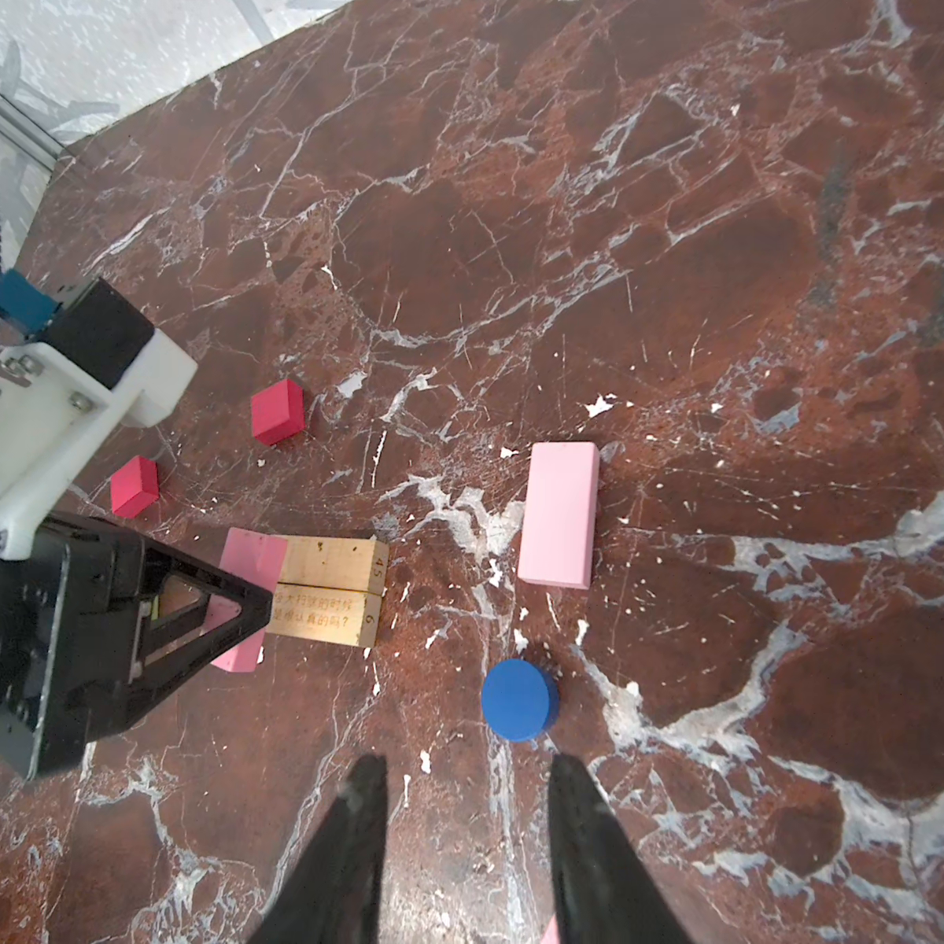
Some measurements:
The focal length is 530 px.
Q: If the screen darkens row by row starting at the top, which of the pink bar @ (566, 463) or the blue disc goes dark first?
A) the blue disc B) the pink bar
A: B) the pink bar
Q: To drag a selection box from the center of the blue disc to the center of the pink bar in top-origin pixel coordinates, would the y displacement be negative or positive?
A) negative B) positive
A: A) negative
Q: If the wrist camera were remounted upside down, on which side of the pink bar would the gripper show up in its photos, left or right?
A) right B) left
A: A) right
